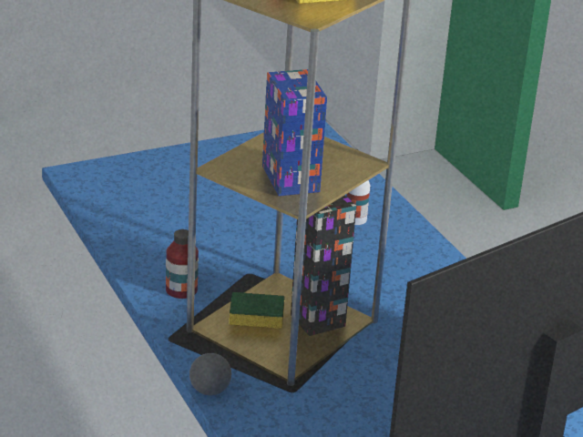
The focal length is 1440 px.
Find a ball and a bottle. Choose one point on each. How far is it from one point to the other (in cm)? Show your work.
Ball: at (210, 374), depth ≈ 224.0 cm
Bottle: at (179, 266), depth ≈ 247.2 cm
Offset across the image ≈ 17.4 cm
Depth offset = 247.2 - 224.0 = 23.2 cm
Straight-line distance = sqrt(offset across the image^2 + depth offset^2) = sqrt(17.4^2 + 23.2^2) = 29.0 cm
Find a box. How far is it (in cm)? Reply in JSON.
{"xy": [326, 267], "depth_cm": 236.3}
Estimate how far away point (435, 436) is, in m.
1.942
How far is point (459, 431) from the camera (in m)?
1.973
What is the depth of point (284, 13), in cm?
204.4
